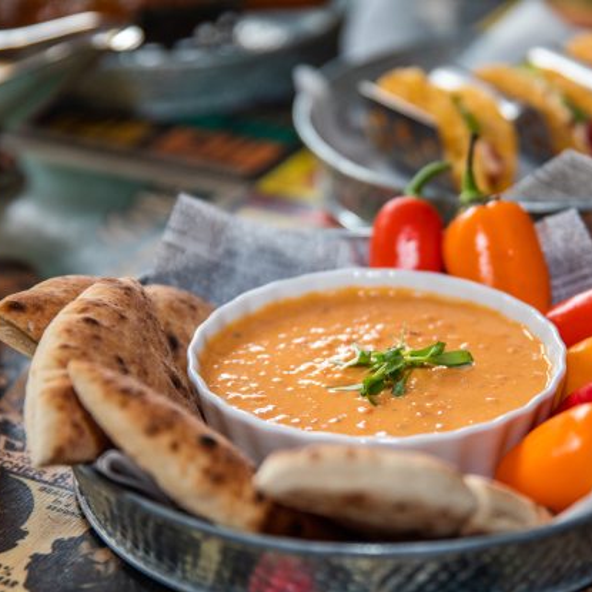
### How long is the white ceramic bowl at x=442, y=445? Use millimeters. Digits only.
154

### Find the real distance, not the image one, between the metal serving tray at x=374, y=564 and the pita bread slice at x=186, y=455. Use millimeters. Digits only.
81

